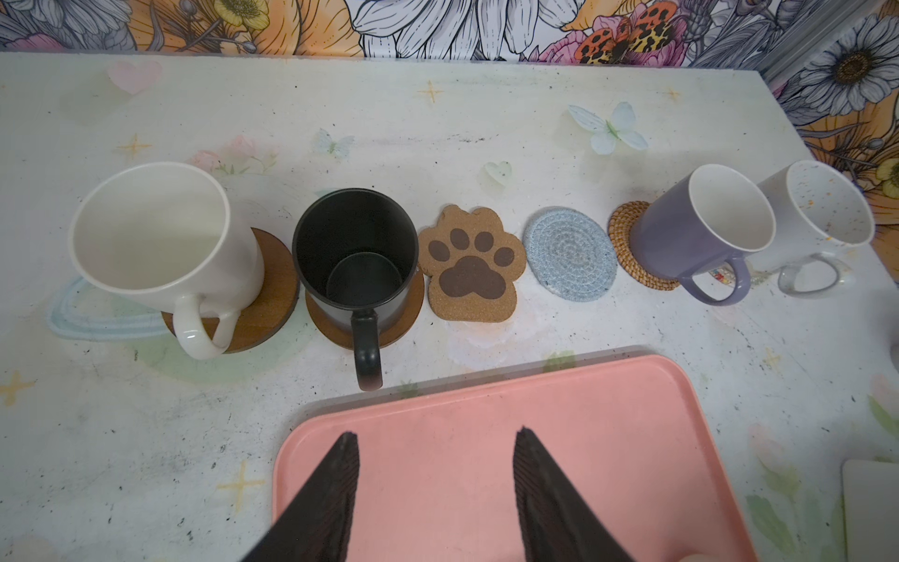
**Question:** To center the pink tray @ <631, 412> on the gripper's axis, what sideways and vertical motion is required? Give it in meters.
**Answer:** right by 0.183 meters, then down by 0.159 meters

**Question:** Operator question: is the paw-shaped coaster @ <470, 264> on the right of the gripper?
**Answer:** yes

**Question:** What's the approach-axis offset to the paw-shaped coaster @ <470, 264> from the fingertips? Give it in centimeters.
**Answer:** approx. 23.0 centimeters

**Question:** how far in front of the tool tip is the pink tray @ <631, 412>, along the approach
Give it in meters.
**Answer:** approx. 0.148 meters

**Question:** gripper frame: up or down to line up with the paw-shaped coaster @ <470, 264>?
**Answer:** down

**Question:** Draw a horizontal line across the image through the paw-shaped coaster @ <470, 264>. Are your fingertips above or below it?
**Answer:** below

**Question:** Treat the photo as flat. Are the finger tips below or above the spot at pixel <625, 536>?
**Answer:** above

